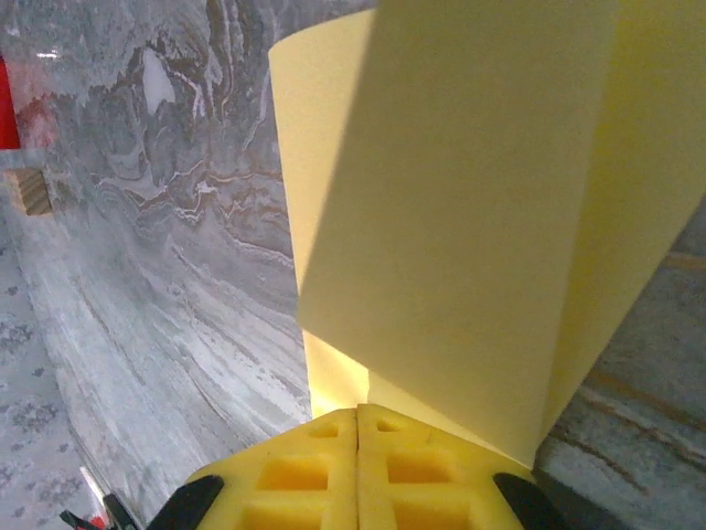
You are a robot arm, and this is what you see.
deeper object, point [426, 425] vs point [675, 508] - point [426, 425]
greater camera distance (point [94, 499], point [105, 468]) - point [94, 499]
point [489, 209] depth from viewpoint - 2.4 inches
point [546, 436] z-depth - 2.5 inches
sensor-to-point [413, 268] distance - 2.9 inches
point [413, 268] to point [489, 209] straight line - 0.7 inches
